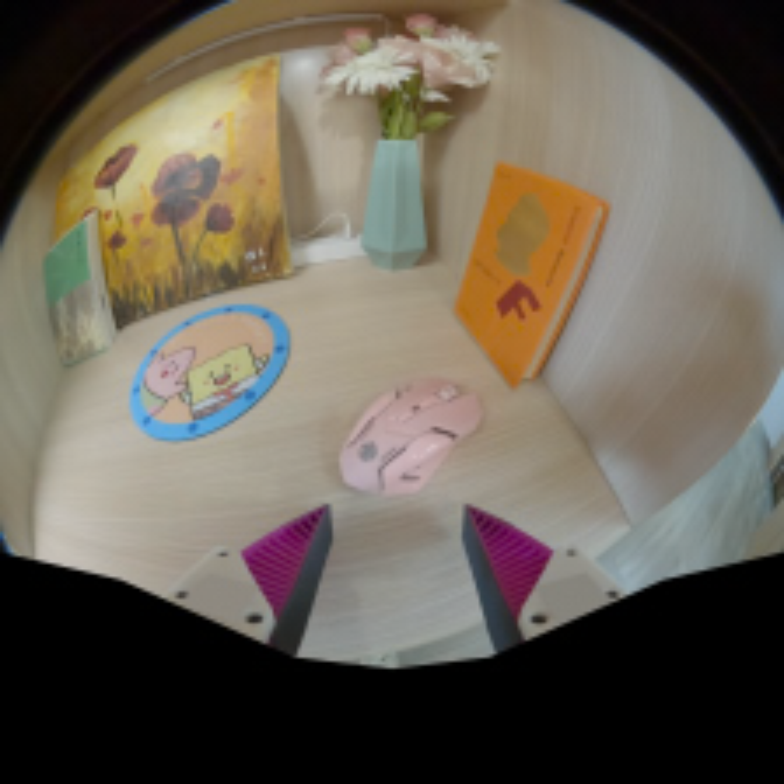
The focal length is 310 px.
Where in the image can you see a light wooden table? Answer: 316,474
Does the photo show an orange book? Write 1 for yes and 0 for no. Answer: 1
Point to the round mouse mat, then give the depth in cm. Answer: 211,369, 28.8 centimeters
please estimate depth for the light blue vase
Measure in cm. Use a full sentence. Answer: The photo places the light blue vase at a depth of 33.4 centimeters.
